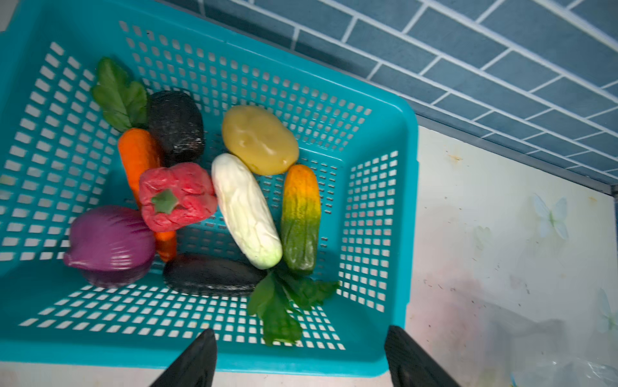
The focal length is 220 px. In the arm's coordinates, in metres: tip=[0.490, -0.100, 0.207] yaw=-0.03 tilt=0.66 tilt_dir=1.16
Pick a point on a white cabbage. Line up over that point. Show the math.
White cabbage: pixel (246, 211)
Going straight down, the gripper lands at: (261, 282)
Gap right in the image ~ -0.018 m
Gap up in the image ~ 0.071 m
Image right, in the arm's axes = (cos(yaw), sin(yaw)) = (cos(-0.03), sin(-0.03)) = (1.000, -0.030)
Image up, in the arm's axes = (-sin(yaw), cos(yaw)) = (0.030, 1.000)
Move = gap right * image right + gap up * image up = -0.018 * (1.000, -0.030) + 0.071 * (0.030, 1.000) = (-0.016, 0.072) m
Target = tip + move = (0.490, -0.100) + (-0.016, 0.072) = (0.474, -0.028) m
Distance to move = sqrt((-0.016)**2 + 0.072**2) = 0.074 m
Lined up to begin with (within 0.02 m)? 0.074 >= 0.02, so no
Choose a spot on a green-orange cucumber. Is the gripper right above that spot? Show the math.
Green-orange cucumber: pixel (299, 217)
Going straight down, the gripper lands at: (261, 282)
Gap right in the image ~ 0.042 m
Gap up in the image ~ 0.065 m
Image right, in the arm's axes = (cos(yaw), sin(yaw)) = (cos(-0.03), sin(-0.03)) = (1.000, -0.030)
Image up, in the arm's axes = (-sin(yaw), cos(yaw)) = (0.030, 1.000)
Move = gap right * image right + gap up * image up = 0.042 * (1.000, -0.030) + 0.065 * (0.030, 1.000) = (0.044, 0.064) m
Target = tip + move = (0.490, -0.100) + (0.044, 0.064) = (0.534, -0.036) m
Distance to move = sqrt(0.044**2 + 0.064**2) = 0.078 m
Lined up (within 0.02 m)? 0.078 >= 0.02, so no
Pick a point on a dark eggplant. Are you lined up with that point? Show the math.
Dark eggplant: pixel (210, 275)
Going straight down, the gripper lands at: (261, 282)
Gap right in the image ~ -0.052 m
Gap up in the image ~ 0.007 m
Image right, in the arm's axes = (cos(yaw), sin(yaw)) = (cos(-0.03), sin(-0.03)) = (1.000, -0.030)
Image up, in the arm's axes = (-sin(yaw), cos(yaw)) = (0.030, 1.000)
Move = gap right * image right + gap up * image up = -0.052 * (1.000, -0.030) + 0.007 * (0.030, 1.000) = (-0.052, 0.009) m
Target = tip + move = (0.490, -0.100) + (-0.052, 0.009) = (0.438, -0.091) m
Distance to move = sqrt((-0.052)**2 + 0.009**2) = 0.053 m
Lined up (within 0.02 m)? 0.053 >= 0.02, so no
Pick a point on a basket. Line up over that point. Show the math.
Basket: pixel (412, 201)
Going straight down, the gripper lands at: (261, 282)
Gap right in the image ~ 0.148 m
Gap up in the image ~ 0.078 m
Image right, in the arm's axes = (cos(yaw), sin(yaw)) = (cos(-0.03), sin(-0.03)) = (1.000, -0.030)
Image up, in the arm's axes = (-sin(yaw), cos(yaw)) = (0.030, 1.000)
Move = gap right * image right + gap up * image up = 0.148 * (1.000, -0.030) + 0.078 * (0.030, 1.000) = (0.150, 0.074) m
Target = tip + move = (0.490, -0.100) + (0.150, 0.074) = (0.640, -0.026) m
Distance to move = sqrt(0.150**2 + 0.074**2) = 0.167 m
Lined up to begin with (within 0.02 m)? 0.167 >= 0.02, so no
